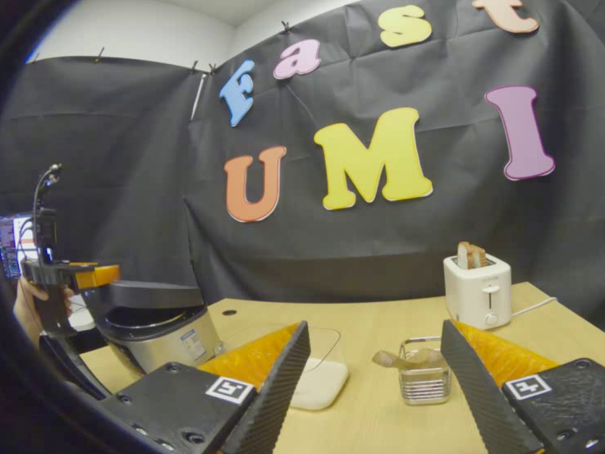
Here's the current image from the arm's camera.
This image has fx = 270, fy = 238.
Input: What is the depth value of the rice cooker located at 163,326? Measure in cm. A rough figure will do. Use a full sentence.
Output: The rice cooker located at 163,326 appears at a camera distance of 38 cm.
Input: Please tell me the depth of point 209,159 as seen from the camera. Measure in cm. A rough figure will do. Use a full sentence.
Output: Along the camera's viewing axis, point 209,159 is 118 cm out.
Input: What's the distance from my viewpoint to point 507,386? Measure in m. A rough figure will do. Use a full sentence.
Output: The z-distance from the camera to point 507,386 is 0.05 m.
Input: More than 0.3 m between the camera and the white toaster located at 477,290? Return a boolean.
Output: true
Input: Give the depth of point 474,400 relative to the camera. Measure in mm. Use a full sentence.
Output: Point 474,400 lies at roughly 72 mm from the camera.
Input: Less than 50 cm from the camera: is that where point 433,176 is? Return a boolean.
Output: false
